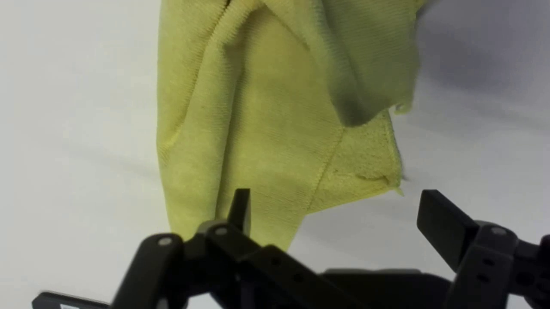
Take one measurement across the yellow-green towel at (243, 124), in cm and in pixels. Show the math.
Actual span ≈ 15.9 cm
Endpoints: (158, 124), (390, 124)
Apparent span = 390 - 158 = 232 px
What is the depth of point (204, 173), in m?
0.225
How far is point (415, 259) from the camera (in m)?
0.258
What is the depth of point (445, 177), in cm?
22.3
